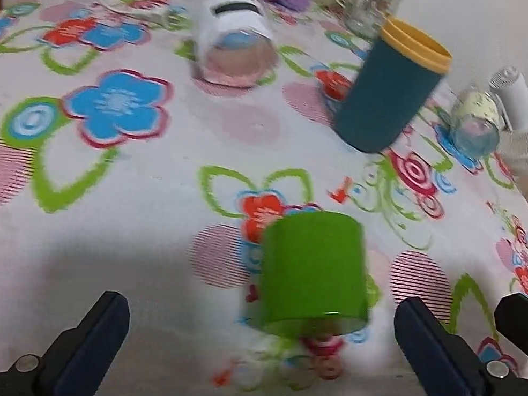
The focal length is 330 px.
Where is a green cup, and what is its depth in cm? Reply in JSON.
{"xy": [314, 268], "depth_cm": 13.4}
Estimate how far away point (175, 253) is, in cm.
16.7
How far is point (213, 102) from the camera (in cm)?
25.3
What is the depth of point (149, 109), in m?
0.229
